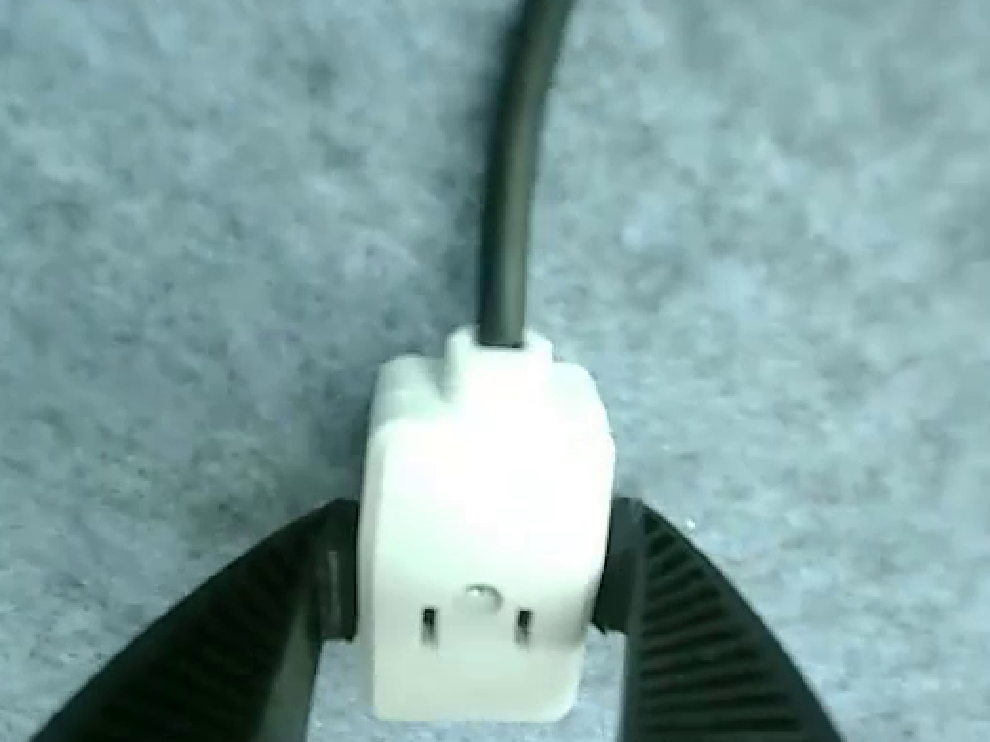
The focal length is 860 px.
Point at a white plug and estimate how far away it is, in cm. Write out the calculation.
Position in the image: (488, 474)
Edges: (359, 518), (606, 539)
Apparent size = √((606 - 359)² + (539 - 518)²) = 248 px
Real size ≈ 2.9 cm
Depth = focal length · real size / apparent size = 860 · 2.9 / 248 = 10.1 cm
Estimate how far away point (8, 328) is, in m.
0.118
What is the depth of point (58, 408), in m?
0.127
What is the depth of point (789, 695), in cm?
8.8
